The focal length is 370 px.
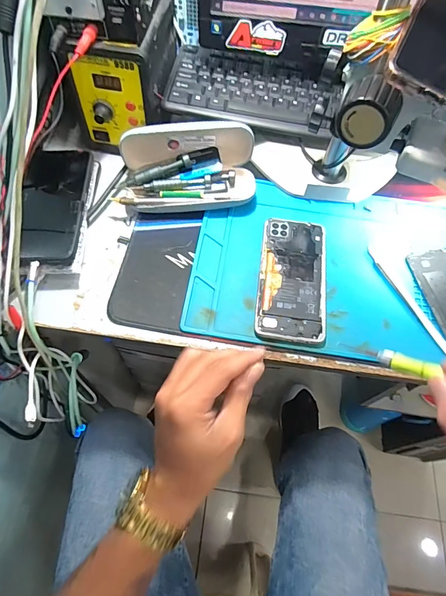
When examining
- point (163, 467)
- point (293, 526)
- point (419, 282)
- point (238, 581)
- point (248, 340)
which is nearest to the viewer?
point (163, 467)

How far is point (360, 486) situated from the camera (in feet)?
1.58

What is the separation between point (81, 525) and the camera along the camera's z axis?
445 mm

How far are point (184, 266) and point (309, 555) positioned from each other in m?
0.38

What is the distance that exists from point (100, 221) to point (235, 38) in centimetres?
28.4

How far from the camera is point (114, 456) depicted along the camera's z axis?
0.48 m

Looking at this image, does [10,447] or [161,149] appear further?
[10,447]

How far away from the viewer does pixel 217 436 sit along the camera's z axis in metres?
0.29

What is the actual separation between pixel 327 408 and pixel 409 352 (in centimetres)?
76.6

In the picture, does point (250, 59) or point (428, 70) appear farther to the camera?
point (250, 59)

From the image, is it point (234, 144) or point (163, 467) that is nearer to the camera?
point (163, 467)

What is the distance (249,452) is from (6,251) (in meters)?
0.86

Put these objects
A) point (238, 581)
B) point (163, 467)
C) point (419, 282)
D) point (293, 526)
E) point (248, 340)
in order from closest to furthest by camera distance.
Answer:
1. point (163, 467)
2. point (248, 340)
3. point (419, 282)
4. point (293, 526)
5. point (238, 581)

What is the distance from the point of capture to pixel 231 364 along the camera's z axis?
0.31 m

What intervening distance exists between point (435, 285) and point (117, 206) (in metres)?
0.40

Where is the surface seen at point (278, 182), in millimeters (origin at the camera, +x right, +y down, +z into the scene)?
(74, -153, 490)

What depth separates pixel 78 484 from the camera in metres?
0.48

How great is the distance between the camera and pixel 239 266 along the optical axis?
431 millimetres

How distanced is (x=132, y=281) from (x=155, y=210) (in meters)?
0.10

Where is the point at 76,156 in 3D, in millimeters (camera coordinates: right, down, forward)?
(-184, -177, 462)

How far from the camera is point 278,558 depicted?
1.561 ft

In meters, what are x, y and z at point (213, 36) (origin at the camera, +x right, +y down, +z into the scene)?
(-0.012, -0.329, 0.465)

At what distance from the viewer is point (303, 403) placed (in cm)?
103.2
